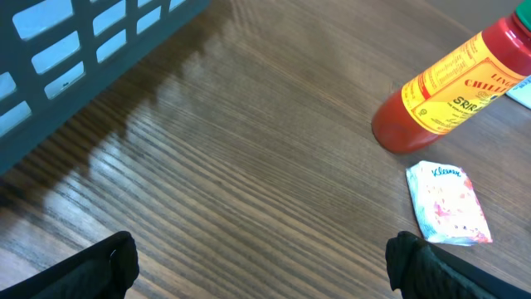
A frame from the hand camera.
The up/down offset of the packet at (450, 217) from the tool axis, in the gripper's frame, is 83 millimeters down.
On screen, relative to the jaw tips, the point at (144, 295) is lower.
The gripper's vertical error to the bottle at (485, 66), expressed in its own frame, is 42 millimeters up.
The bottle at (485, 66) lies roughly 207 millimeters from the fingertips.
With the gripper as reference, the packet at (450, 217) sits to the right.
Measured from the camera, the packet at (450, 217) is 234 millimeters away.
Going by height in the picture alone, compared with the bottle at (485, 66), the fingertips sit lower.
